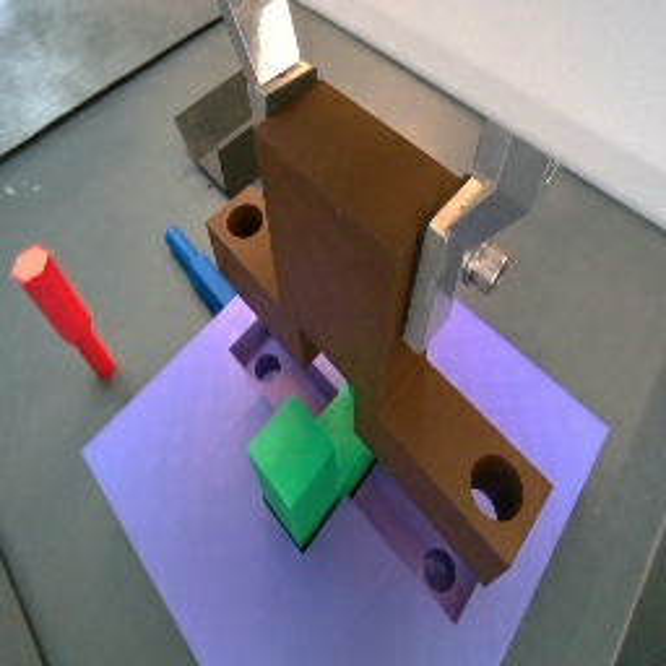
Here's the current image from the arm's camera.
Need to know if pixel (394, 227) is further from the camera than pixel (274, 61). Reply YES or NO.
NO
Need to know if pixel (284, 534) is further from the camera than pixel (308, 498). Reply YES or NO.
YES
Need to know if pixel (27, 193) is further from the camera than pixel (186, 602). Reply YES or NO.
YES
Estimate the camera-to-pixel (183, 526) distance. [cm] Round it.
23
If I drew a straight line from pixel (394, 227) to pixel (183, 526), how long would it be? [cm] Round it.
18
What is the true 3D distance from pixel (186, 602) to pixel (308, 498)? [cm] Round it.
8
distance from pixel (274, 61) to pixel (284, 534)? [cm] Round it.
18
